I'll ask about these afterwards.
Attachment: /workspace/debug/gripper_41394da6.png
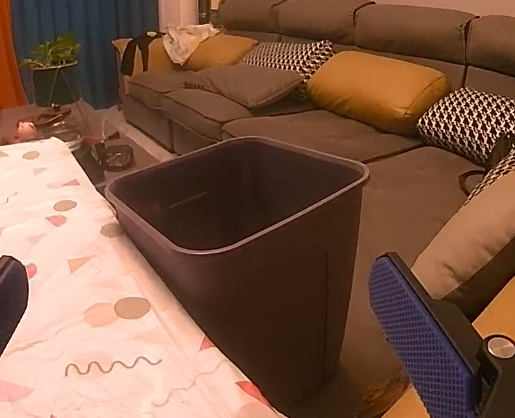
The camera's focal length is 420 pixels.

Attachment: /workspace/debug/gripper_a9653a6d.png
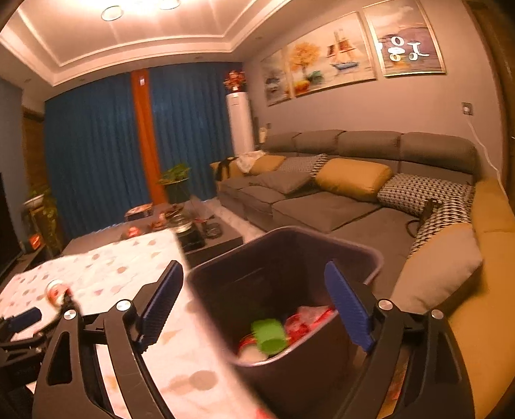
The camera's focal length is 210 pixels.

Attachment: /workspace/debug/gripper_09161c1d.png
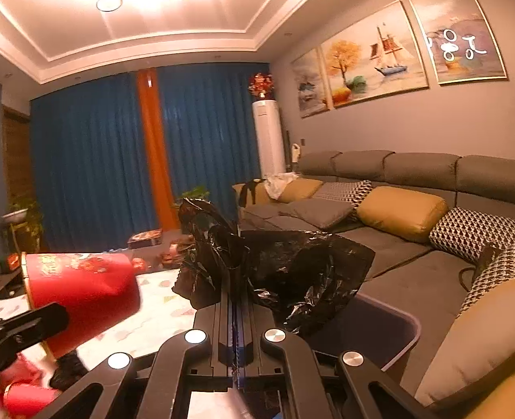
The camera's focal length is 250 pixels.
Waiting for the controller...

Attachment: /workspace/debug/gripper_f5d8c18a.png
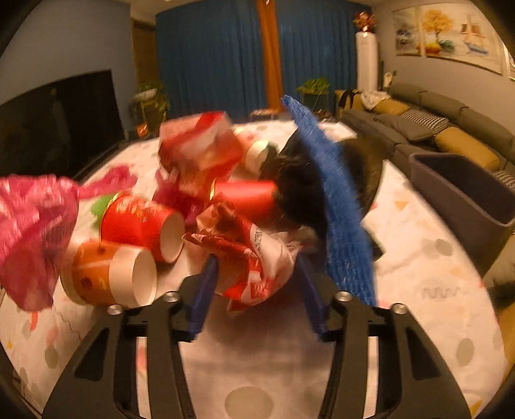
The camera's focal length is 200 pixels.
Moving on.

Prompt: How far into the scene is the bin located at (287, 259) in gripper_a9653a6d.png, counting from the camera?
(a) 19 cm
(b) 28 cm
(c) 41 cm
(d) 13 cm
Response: c

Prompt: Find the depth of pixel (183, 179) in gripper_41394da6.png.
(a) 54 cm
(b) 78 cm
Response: a

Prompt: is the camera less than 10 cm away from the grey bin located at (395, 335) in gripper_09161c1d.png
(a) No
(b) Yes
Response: a

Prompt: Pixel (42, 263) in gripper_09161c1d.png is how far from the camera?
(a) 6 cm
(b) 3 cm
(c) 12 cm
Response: c

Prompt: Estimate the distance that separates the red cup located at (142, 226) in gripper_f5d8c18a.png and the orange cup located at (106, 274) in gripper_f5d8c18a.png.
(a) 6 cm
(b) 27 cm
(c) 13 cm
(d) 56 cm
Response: a

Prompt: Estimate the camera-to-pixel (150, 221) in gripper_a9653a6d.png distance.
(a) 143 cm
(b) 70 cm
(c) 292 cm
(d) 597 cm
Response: a

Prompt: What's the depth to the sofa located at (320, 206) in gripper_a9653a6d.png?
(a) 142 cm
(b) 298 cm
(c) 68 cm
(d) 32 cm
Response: a

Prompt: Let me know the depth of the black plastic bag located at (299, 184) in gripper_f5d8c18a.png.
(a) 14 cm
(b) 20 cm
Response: a

